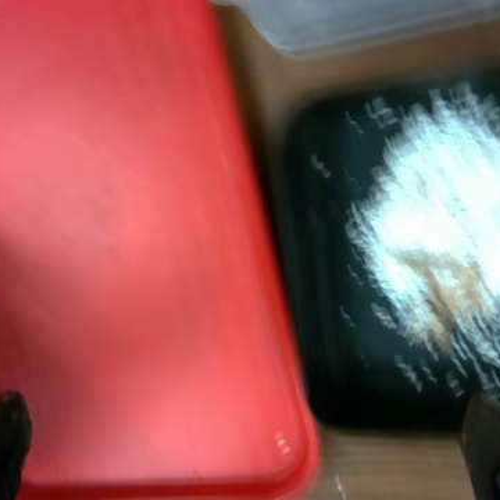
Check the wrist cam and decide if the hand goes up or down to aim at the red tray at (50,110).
up
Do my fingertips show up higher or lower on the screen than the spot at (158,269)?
lower
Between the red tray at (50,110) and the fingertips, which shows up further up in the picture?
the red tray at (50,110)
